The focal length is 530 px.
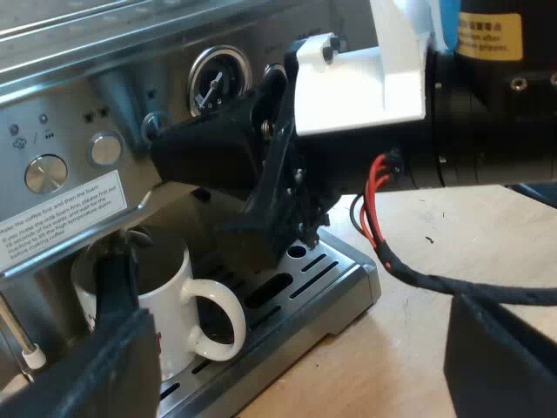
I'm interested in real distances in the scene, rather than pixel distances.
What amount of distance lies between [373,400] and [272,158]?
12.77 inches

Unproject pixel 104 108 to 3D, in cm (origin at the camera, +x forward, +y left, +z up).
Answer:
(24.8, 8.5, 5.3)

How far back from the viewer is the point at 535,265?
1.935 ft

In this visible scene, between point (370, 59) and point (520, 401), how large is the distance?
146 mm

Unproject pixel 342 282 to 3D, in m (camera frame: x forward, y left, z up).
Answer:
(0.489, -0.053, -0.056)

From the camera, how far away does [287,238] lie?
196mm

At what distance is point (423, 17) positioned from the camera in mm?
186

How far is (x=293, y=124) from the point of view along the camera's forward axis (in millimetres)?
207

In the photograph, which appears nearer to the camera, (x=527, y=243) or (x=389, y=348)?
(x=389, y=348)

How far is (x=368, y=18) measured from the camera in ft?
1.190

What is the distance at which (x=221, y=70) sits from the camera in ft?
0.959

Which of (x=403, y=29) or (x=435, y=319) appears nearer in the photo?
(x=403, y=29)

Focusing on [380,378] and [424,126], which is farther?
[380,378]

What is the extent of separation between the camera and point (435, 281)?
19.7 centimetres

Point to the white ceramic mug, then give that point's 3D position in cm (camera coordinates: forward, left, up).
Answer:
[165, 301], at (36.0, 8.2, -5.4)

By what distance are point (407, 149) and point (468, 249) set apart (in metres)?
0.448

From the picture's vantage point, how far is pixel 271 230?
182 millimetres

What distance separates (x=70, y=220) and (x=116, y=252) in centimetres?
5.5
